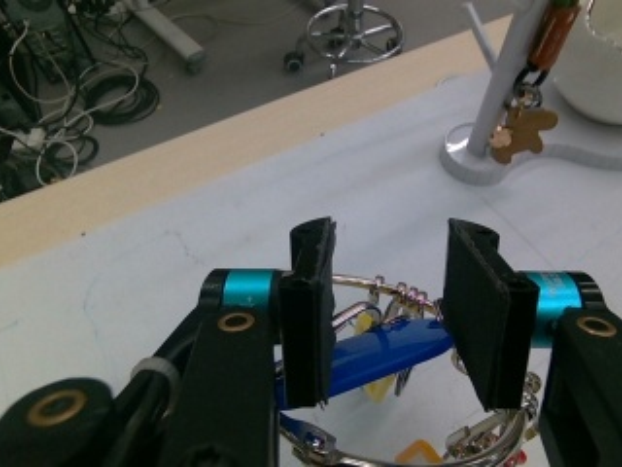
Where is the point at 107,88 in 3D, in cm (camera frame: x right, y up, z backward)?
(-64.0, 46.0, -139.8)

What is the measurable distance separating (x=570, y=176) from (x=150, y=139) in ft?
3.950

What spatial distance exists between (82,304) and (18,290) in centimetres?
4.6

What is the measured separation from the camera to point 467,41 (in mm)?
468

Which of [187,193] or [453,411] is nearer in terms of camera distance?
[453,411]

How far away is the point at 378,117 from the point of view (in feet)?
1.230

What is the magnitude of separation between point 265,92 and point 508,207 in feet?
3.934

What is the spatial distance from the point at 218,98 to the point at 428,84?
107.7cm

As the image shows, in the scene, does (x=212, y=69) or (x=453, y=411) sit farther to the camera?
(x=212, y=69)

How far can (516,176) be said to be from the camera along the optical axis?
0.332 metres

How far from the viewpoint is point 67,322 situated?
282 mm

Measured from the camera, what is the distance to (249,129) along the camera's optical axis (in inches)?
15.45

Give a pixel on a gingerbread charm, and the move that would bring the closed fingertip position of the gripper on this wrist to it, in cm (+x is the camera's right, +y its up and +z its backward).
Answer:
[521, 133], offset (13.1, 7.9, -17.6)

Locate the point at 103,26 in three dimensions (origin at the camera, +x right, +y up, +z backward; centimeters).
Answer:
(-74.8, 75.4, -160.0)

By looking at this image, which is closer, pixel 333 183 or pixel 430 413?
pixel 430 413

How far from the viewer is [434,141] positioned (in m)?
0.357

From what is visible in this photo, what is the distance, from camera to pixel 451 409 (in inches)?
9.39

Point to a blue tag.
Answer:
(376, 357)

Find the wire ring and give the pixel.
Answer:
[385, 288]

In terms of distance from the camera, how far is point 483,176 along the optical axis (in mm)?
322
